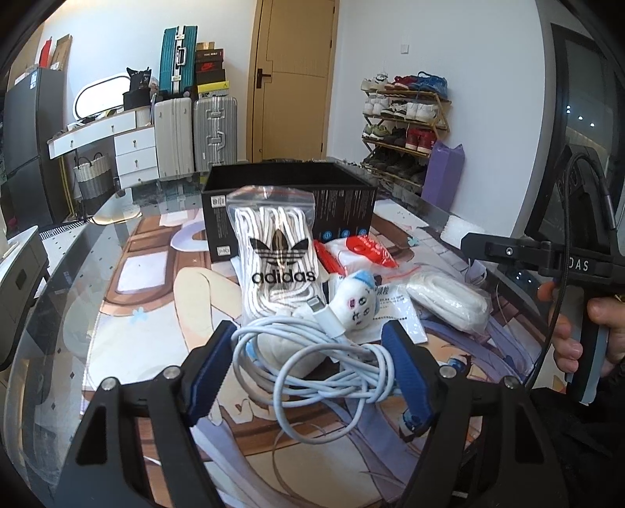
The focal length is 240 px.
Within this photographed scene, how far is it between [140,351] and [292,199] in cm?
17.7

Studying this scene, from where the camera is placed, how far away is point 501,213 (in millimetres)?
1150

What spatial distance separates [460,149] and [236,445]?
1724mm

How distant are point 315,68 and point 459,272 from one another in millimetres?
2676

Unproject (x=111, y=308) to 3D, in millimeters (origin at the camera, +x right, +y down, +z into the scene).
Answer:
(-179, 44, 157)

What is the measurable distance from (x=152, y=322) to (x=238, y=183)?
0.208 metres

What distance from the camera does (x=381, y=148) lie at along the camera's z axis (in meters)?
1.797

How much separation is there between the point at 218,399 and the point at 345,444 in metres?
0.078

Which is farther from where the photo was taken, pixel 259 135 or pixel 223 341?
pixel 259 135

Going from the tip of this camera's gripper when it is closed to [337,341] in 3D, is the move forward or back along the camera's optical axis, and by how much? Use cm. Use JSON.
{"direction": "back", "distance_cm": 2.5}

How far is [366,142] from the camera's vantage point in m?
1.765

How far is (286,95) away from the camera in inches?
80.09

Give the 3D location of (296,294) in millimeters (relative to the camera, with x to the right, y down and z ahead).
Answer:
(-10, 24, 162)

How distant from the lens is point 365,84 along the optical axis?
1.476 meters

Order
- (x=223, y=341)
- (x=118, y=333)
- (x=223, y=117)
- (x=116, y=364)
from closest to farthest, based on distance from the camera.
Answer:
(x=223, y=341)
(x=116, y=364)
(x=118, y=333)
(x=223, y=117)

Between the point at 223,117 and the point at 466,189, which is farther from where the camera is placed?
the point at 223,117

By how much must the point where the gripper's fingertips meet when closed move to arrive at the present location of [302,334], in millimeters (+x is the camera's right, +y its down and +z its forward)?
(-4, -1, -24)

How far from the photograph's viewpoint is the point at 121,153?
124.4 centimetres

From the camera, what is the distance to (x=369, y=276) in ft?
0.525

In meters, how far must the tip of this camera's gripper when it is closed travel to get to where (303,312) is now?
0.008

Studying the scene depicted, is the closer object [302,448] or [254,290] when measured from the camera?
[302,448]

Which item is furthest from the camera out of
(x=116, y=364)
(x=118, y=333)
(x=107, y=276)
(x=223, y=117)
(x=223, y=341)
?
(x=223, y=117)

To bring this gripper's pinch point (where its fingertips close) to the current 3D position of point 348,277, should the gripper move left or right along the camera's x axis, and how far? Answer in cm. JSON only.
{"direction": "right", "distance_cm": 2.5}

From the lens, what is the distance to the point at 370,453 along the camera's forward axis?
0.318 ft

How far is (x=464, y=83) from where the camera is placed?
1.007 meters

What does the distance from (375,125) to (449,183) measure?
0.775 m

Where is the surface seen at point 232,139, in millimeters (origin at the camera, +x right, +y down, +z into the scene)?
(-614, -936, 1629)
